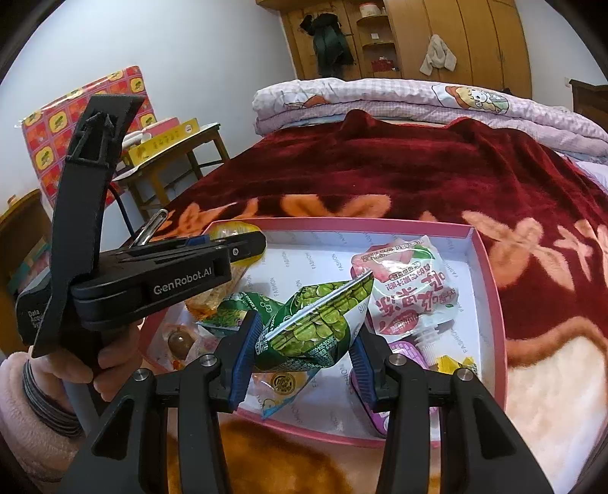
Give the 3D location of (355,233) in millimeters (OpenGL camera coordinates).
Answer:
(47, 21, -217)

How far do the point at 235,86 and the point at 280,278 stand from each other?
228.4 centimetres

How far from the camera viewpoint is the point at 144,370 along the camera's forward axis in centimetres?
6.3

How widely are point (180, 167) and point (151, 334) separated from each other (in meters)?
1.59

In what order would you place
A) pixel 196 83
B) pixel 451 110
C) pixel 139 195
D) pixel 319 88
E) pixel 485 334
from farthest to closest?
pixel 196 83
pixel 139 195
pixel 319 88
pixel 451 110
pixel 485 334

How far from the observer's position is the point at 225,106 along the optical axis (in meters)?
1.67

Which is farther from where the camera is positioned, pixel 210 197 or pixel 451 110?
pixel 451 110

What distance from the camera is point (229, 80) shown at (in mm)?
1617

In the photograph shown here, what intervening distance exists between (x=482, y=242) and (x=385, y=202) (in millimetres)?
134

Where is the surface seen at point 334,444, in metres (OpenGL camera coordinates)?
(0.019, -0.122, -0.113)

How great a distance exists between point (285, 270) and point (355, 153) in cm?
33.6

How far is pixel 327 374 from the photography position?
148mm

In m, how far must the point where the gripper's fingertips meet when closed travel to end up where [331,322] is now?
0.04

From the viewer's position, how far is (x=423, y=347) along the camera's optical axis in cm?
13.1

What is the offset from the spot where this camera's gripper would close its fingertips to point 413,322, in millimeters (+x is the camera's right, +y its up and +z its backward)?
(74, -9, -15)

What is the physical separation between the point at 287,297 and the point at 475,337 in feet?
0.53

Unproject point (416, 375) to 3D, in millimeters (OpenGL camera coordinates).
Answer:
(39, -41, -66)

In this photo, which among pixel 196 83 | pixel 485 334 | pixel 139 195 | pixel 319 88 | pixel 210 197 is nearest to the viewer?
pixel 485 334

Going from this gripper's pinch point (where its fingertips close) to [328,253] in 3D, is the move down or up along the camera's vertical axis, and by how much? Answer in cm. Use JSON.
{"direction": "up", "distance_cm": 3.8}

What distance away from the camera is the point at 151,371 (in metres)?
0.06

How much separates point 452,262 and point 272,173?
376mm

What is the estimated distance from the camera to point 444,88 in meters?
0.61

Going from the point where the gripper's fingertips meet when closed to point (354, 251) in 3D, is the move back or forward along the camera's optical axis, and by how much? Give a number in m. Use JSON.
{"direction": "forward", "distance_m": 0.093}

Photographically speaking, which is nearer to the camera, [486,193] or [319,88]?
[486,193]

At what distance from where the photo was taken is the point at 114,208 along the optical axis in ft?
3.27

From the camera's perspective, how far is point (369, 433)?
0.368ft
